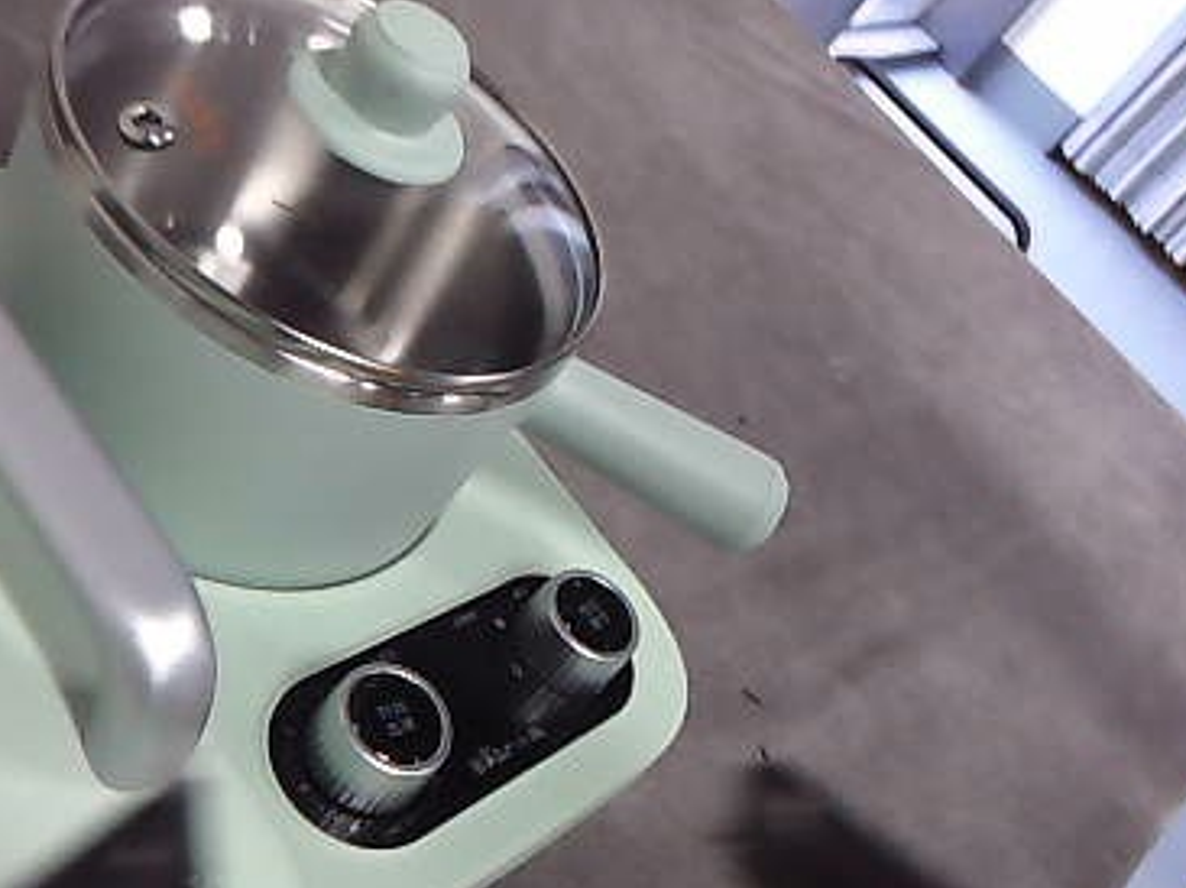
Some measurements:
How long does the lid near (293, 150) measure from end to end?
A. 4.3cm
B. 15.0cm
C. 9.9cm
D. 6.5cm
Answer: B.
